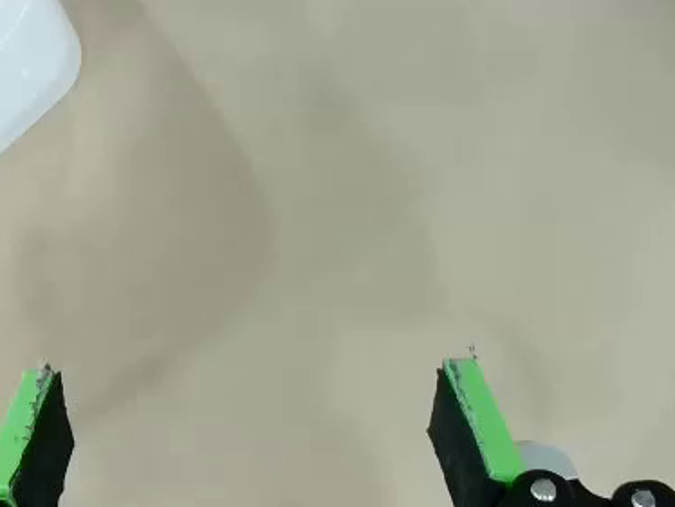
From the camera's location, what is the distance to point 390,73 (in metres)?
0.244

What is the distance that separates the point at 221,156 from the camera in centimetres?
24.1

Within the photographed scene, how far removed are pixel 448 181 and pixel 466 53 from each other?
0.169 ft

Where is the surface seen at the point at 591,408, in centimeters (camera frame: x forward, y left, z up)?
(24.0, -10.1, -6.0)

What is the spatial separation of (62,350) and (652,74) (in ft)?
0.869

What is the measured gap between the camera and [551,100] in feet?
0.803

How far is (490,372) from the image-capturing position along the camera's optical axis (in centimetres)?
24.0

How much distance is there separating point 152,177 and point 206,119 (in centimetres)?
3.0

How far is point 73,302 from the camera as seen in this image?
0.778 feet

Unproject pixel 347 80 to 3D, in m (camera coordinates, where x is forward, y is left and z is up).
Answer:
(0.243, -0.005, 0.066)

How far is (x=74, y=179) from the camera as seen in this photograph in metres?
0.239

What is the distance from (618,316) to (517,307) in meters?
0.043

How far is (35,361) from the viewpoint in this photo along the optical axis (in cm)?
23.5

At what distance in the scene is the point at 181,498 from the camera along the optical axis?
235mm

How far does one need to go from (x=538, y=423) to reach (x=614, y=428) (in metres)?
0.034

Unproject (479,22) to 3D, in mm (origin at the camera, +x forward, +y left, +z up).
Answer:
(245, -58, 91)

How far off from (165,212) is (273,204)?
0.041 m

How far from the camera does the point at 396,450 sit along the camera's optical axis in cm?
23.8
